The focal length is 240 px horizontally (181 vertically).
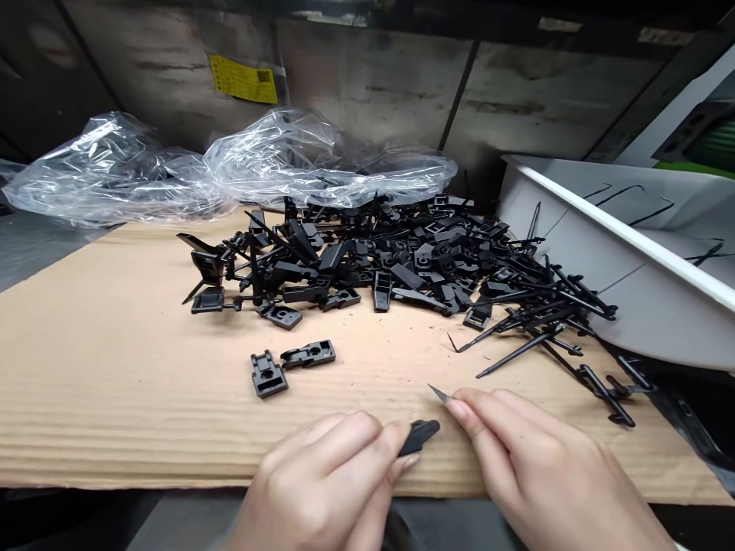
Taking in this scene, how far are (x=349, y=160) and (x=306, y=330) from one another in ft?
1.274

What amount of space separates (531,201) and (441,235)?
17.2 centimetres

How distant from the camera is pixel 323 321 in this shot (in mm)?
225

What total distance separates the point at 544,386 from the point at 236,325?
26.1 centimetres

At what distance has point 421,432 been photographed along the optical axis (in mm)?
143

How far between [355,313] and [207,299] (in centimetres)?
12.5

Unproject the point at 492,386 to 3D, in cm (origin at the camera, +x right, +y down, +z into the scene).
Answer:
(9.6, 11.3, 18.6)

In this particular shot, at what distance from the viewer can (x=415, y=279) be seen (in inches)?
9.58

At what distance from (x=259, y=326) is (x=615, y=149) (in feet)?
2.185

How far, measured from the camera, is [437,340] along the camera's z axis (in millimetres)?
217

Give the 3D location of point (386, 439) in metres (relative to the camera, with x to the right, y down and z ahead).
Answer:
(0.010, 0.114, 0.128)

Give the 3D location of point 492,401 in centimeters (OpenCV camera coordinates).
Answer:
(7.3, 9.8, 14.1)

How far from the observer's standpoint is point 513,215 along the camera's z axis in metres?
0.389

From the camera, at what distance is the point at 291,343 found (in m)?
0.203

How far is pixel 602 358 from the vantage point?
217 millimetres

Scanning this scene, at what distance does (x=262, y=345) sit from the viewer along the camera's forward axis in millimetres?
200

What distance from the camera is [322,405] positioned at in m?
0.167
